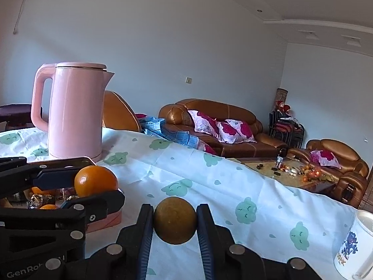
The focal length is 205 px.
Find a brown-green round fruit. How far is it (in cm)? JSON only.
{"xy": [176, 224], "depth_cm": 10.7}
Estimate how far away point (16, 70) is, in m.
1.698
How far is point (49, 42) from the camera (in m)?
1.794
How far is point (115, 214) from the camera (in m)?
0.272
